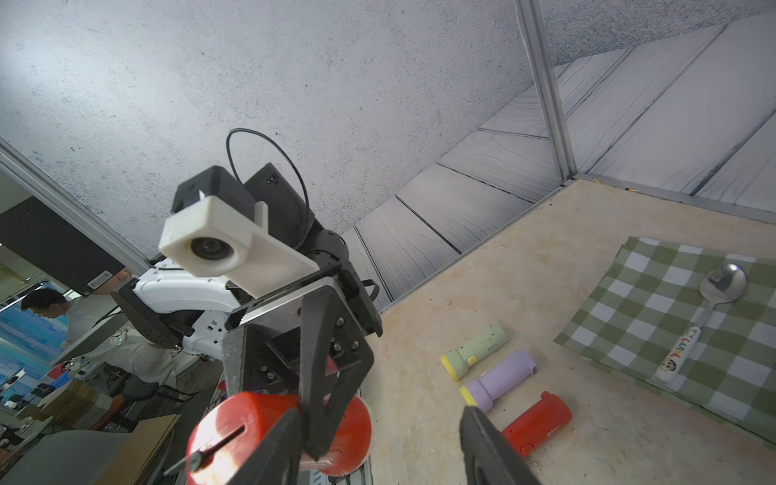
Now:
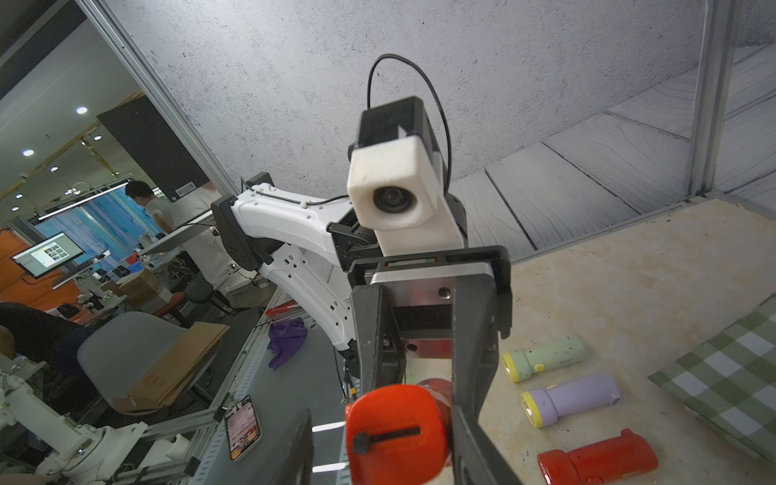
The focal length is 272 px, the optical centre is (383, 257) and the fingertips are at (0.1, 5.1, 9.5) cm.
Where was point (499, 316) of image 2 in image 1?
[359, 318]
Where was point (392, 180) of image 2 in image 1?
[191, 234]
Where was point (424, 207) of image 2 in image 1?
[236, 247]
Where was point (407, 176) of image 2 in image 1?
[201, 227]
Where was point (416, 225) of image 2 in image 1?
[241, 263]
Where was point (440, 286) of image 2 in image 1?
[296, 308]
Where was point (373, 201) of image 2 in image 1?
[194, 254]
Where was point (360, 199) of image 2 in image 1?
[176, 255]
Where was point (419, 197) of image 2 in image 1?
[226, 241]
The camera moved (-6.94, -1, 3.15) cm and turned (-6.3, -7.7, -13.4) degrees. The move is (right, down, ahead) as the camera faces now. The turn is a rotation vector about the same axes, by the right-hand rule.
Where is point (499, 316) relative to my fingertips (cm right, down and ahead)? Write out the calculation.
In image 1: (359, 318)
Lens distortion: small
With the camera's turn undone = (359, 318) rotated by (6.3, 7.7, 13.4) degrees = (386, 284)
Disparity in x = 386 - 499 = -113 px
Pixels from centre = 386 - 383 = 3 px
Depth = (focal length × move right - pixels from centre × move ahead) / disparity = (272 × (-6.94) - 3 × 3.15) / (-113) = (-1887.68 - 9.45) / (-113) = -1897.13 / (-113) = 16.8 cm
Right of the camera ≈ 7.2 cm
Down from the camera ≈ 3.4 cm
From the fingertips = (right, down, depth) - fingertips = (7.2, 3.4, 16.8) - (0.1, 5.1, 9.5) = (7.1, -1.7, 7.3) cm
Is that point where the fingertips would close? no
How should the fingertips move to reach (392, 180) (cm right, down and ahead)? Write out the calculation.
In image 1: (191, 234)
Lens distortion: small
With the camera's turn undone = (191, 234) rotated by (6.3, 7.7, 13.4) degrees = (250, 169)
Disparity in x = 250 - 392 = -142 px
Pixels from centre = 250 - 383 = -133 px
Depth = (focal length × move right - pixels from centre × move ahead) / disparity = (272 × (-6.94) - (-133) × 3.15) / (-142) = (-1887.68 - (-418.95)) / (-142) = -1468.73 / (-142) = 10.3 cm
Right of the camera ≈ 0.4 cm
Down from the camera ≈ -2.8 cm
From the fingertips = (right, down, depth) - fingertips = (0.4, -2.8, 10.3) - (0.1, 5.1, 9.5) = (0.3, -7.9, 0.8) cm
Is that point where the fingertips would close? no
